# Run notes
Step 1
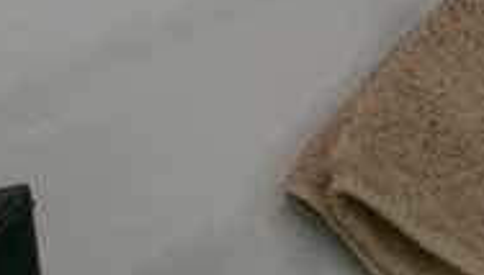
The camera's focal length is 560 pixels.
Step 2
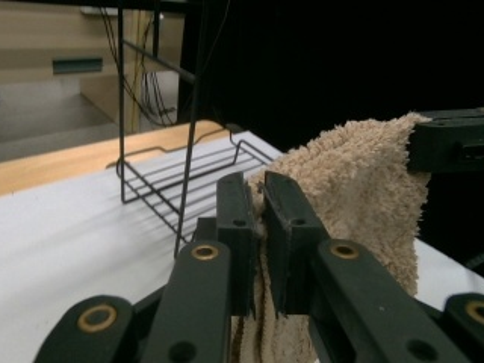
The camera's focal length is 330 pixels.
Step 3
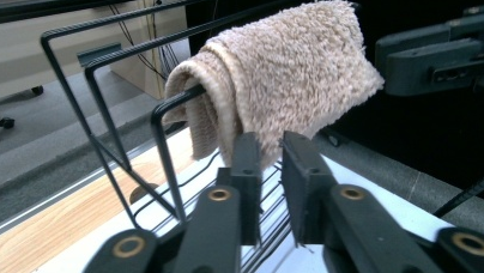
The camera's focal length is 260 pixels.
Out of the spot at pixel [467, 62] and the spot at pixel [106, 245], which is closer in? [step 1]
spot at pixel [106, 245]

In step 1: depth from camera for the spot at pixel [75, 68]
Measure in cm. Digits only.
19.3

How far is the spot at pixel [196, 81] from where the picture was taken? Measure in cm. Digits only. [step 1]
19.9

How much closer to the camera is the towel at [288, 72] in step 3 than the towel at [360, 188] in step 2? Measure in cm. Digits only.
2.7

